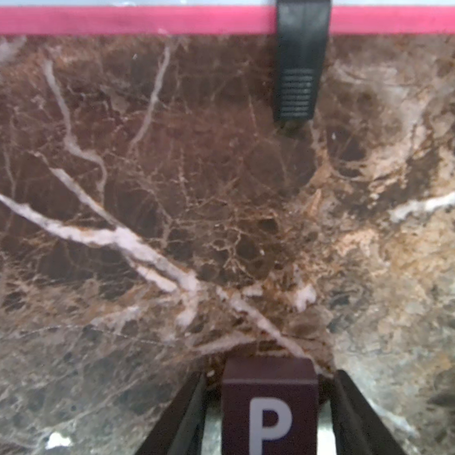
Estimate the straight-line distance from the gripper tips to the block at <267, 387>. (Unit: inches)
0.5
